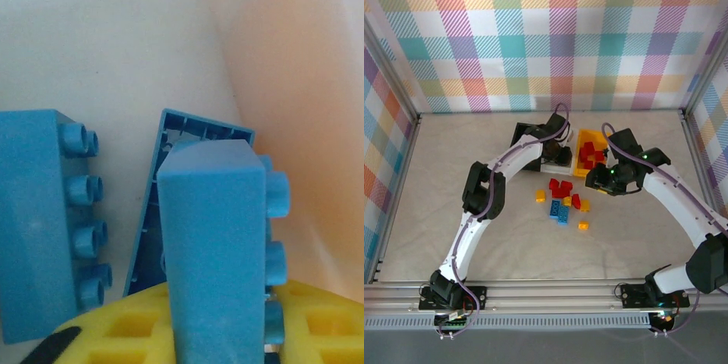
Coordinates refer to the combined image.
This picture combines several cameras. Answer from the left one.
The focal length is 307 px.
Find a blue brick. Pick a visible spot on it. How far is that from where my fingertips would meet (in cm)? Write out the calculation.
Where the fingertips would meet: at (231, 293), depth ≈ 9.3 cm
Blue brick: at (210, 247), depth ≈ 5.7 cm
Forward = object depth − fingertip depth = 5.7 − 9.3 = -3.6 cm
Right of the fingertips ≈ -0.4 cm
Down from the fingertips ≈ -2.2 cm
Straight-line distance = √(forward² + right² + down²) = √((-3.6)² + (-0.4)² + (-2.2)²) = 4.2 cm
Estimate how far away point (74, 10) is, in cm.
11.2
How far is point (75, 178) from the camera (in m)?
0.09
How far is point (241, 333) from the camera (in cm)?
6.2
